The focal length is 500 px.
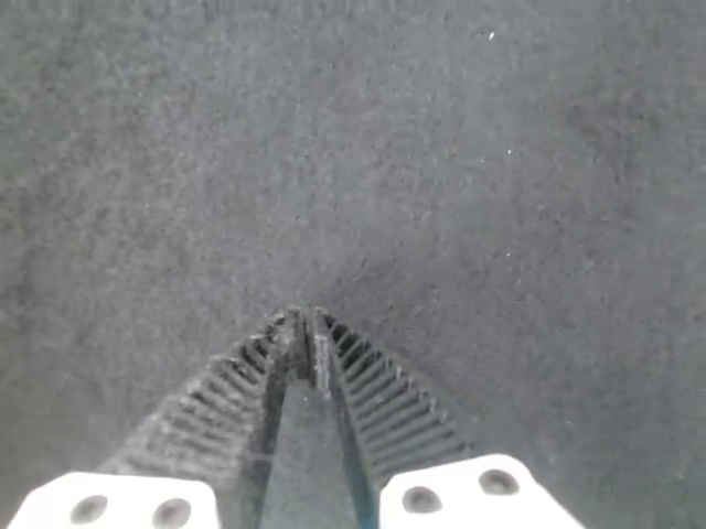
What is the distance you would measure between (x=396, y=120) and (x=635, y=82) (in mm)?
66

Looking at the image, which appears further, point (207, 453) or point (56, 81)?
point (56, 81)

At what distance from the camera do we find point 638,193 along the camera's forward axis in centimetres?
13.7

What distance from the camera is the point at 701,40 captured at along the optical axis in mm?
137

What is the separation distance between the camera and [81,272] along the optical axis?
128 mm

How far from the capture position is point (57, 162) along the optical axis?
0.415 feet

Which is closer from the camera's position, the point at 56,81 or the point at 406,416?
the point at 406,416

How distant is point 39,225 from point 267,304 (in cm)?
6.0

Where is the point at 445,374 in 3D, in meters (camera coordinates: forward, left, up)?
(0.136, -0.027, -0.032)

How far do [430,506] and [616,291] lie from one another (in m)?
0.09

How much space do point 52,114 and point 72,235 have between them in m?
0.03

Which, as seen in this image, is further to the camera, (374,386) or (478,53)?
(478,53)

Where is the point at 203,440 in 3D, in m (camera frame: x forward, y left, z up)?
(0.083, 0.024, -0.030)

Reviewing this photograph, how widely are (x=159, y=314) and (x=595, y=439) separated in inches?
4.85

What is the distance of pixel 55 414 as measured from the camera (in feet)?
0.42

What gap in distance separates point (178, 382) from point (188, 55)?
0.08 meters

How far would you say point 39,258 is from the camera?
0.13 metres

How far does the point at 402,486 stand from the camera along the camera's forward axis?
7.3 cm

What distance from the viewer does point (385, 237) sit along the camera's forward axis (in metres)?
0.13

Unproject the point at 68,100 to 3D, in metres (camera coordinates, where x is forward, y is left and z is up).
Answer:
(0.126, 0.069, 0.039)

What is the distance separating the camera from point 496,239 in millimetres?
135
